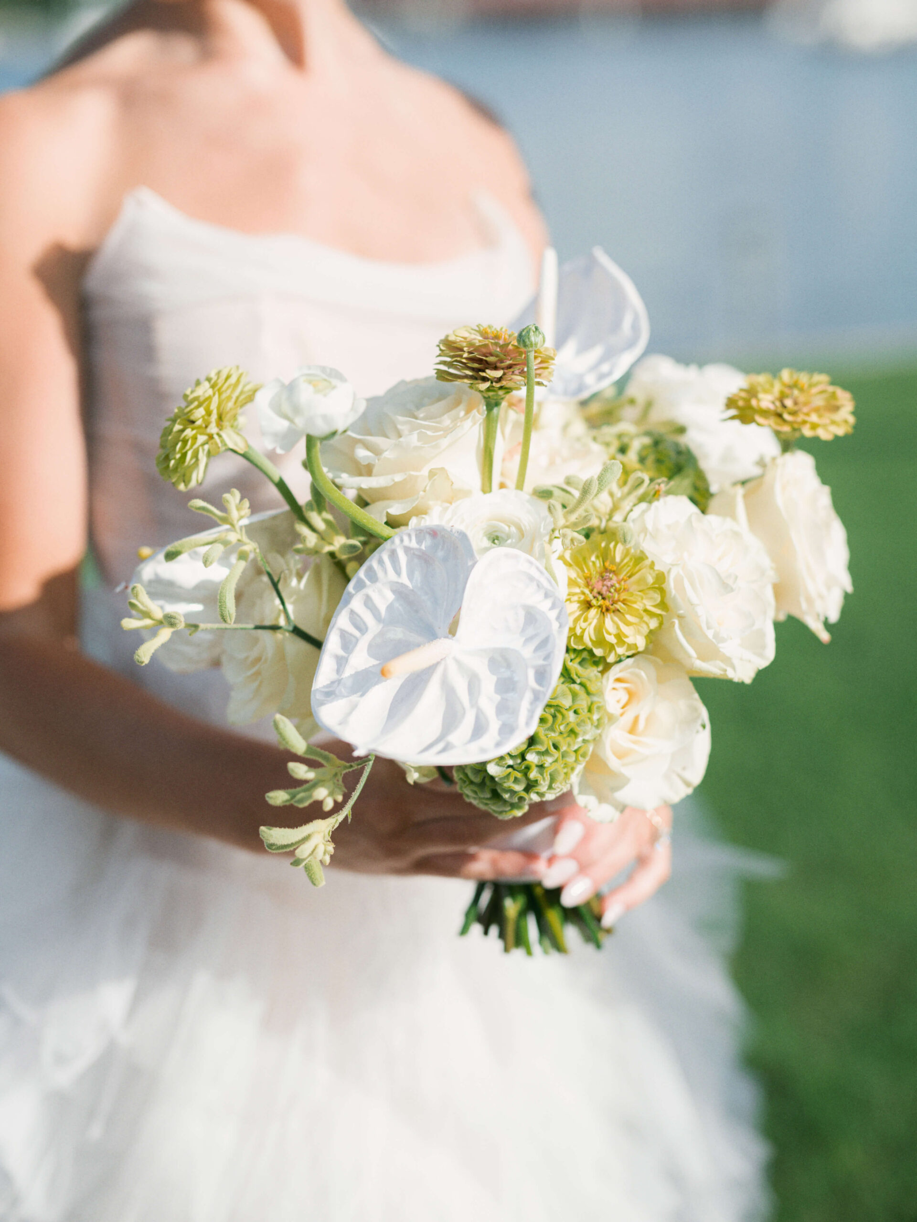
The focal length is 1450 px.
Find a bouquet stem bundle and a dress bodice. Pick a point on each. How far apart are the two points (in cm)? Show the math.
Bouquet stem bundle: pixel (528, 911), depth ~ 90.5 cm
Dress bodice: pixel (256, 326), depth ~ 93.5 cm
Gap in the image plane ~ 41.0 cm
Depth gap = 93.5 - 90.5 = 3.0 cm
Distance = sqrt(gap in the image plane**2 + depth gap**2) = sqrt(41.0**2 + 3.0**2) = 41.1 cm
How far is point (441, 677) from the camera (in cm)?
62.3
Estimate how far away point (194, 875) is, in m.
0.967
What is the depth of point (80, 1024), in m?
0.900
